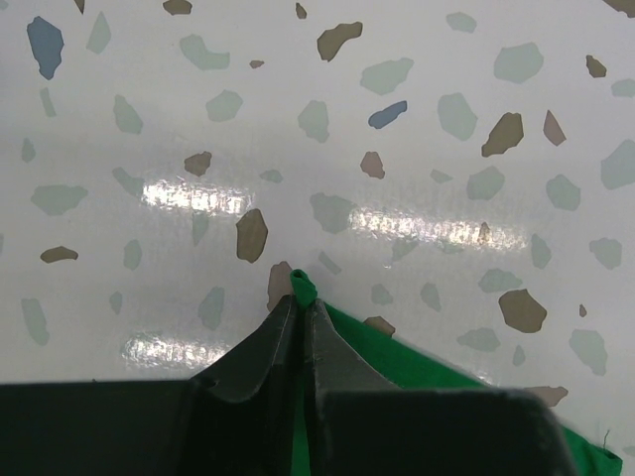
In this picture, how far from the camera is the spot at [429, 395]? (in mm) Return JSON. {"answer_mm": 33}
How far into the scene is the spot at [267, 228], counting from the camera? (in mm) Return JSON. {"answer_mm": 150}
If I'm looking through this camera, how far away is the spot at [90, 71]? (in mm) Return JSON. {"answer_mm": 143}
